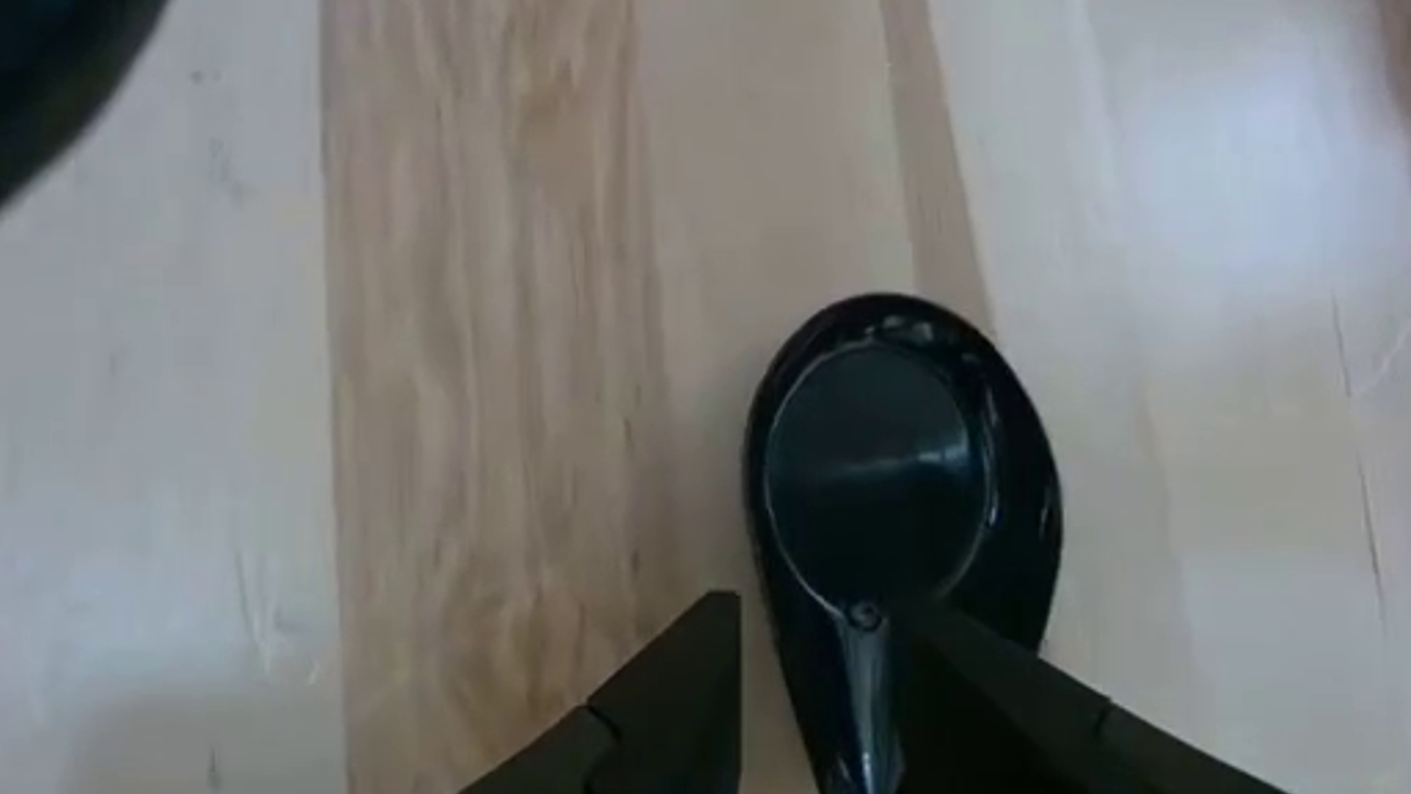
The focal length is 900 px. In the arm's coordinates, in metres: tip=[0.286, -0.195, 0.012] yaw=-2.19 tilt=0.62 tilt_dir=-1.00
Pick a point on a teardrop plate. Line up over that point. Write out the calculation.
Teardrop plate: pixel (880, 516)
Spot straight below the gripper: (800, 642)
Gap right in the image ≈ 0.012 m
Gap up in the image ≈ 0.017 m
Image right, in the arm's axes = (cos(yaw), sin(yaw)) = (cos(-2.19), sin(-2.19)) = (-0.580, -0.814)
Image up, in the arm's axes = (-sin(yaw), cos(yaw)) = (0.814, -0.580)
Move = gap right × image right + gap up × image up = 0.012 × (-0.580, -0.814) + 0.017 × (0.814, -0.580) = (0.007, -0.020) m
Target = tip + move = (0.286, -0.195) + (0.007, -0.020) = (0.293, -0.215) m
Length of the move = √(0.007² + (-0.020)²) = 0.021 m
Lined up already (within 0.02 m)? 0.021 ≥ 0.02, so no
